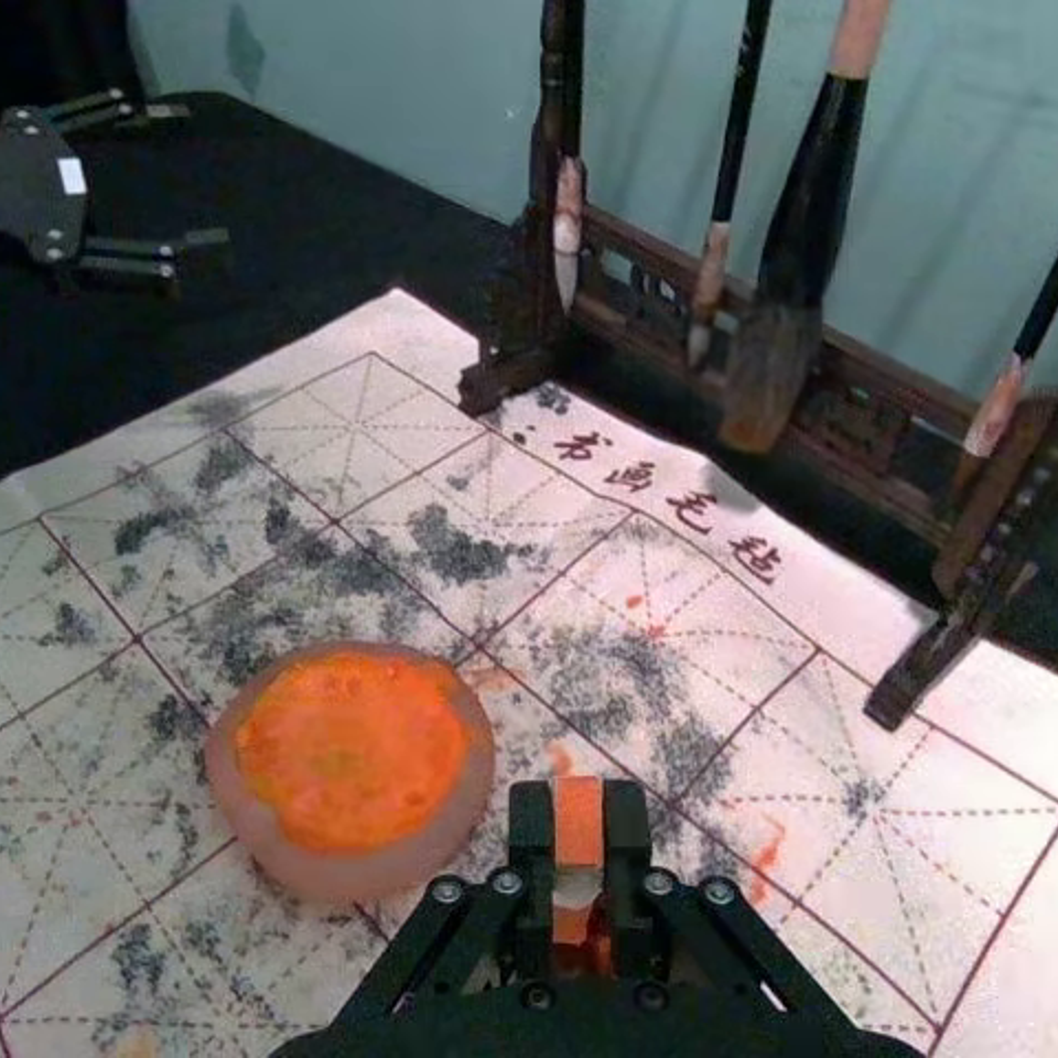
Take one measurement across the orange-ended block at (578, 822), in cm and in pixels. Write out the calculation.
Actual size ≈ 1.6 cm
Opposite edges: (577, 776), (580, 867)
Size in the image = sqrt((580 - 577)^2 + (867 - 776)^2) = 91 px
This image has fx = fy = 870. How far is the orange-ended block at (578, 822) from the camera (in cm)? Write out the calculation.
Distance from the camera = focal length * actual size / size in the image = 870 * 1.6 / 91 = 15.3 cm
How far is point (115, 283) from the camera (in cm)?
35.3
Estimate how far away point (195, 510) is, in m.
0.408
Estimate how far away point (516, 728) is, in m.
0.328
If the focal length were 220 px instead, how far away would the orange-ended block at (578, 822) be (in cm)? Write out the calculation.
Distance from the camera = focal length * actual size / size in the image = 220 * 1.6 / 91 = 3.9 cm
